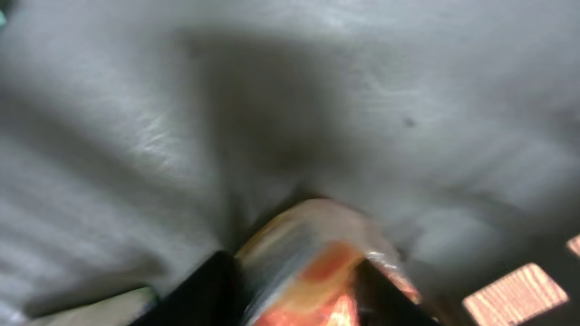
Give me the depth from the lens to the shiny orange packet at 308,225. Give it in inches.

Looks like 3.2 in.

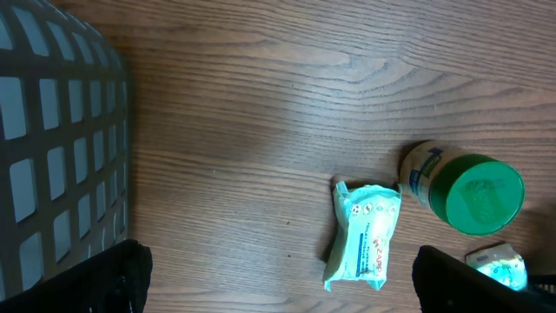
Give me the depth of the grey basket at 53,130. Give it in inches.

Looks like 5.4 in.

